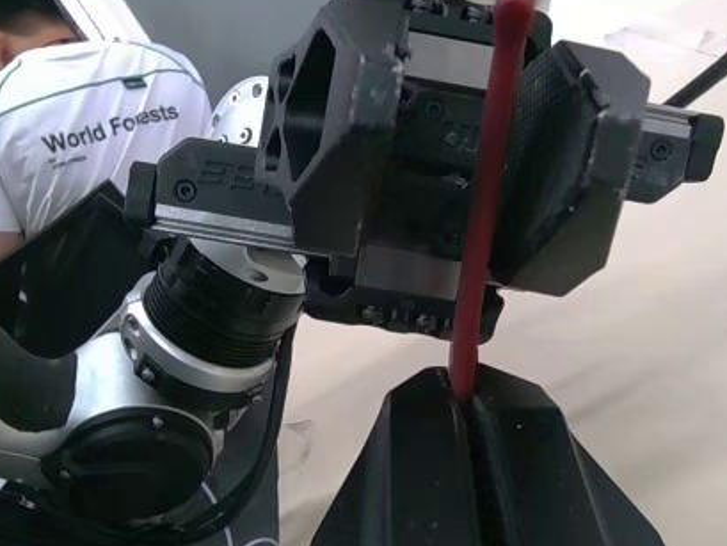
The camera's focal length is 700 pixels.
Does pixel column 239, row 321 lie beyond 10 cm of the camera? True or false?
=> true
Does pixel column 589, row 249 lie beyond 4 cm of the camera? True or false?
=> true
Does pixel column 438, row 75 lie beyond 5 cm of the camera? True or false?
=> true
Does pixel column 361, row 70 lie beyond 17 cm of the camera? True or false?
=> false
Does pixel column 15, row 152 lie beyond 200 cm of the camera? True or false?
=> false
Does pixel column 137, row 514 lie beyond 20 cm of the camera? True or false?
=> true
